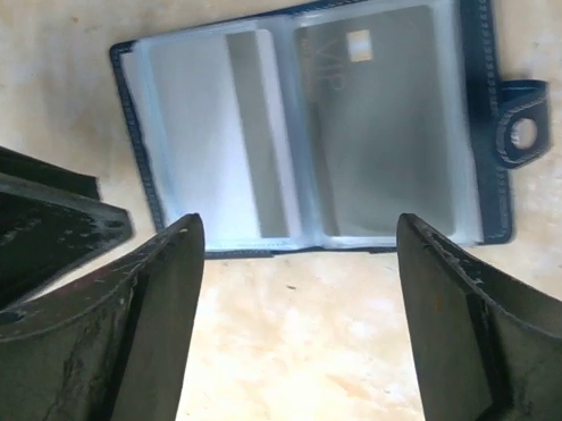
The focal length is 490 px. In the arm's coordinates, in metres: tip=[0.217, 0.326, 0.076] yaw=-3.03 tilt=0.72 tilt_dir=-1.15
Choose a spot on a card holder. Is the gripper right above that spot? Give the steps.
Card holder: at (328, 117)
Going straight down, the gripper lands at: (334, 184)
Gap right in the image ≈ -0.003 m
Gap up in the image ≈ 0.027 m
Image right, in the arm's axes = (cos(yaw), sin(yaw)) = (cos(-3.03), sin(-3.03)) = (-0.994, -0.111)
Image up, in the arm's axes = (-sin(yaw), cos(yaw)) = (0.111, -0.994)
Move = gap right × image right + gap up × image up = -0.003 × (-0.994, -0.111) + 0.027 × (0.111, -0.994) = (0.006, -0.027) m
Target = tip + move = (0.217, 0.326) + (0.006, -0.027) = (0.223, 0.299) m
Length of the move = √(0.006² + (-0.027)²) = 0.028 m
Lined up (within 0.02 m)? 0.028 ≥ 0.02, so no
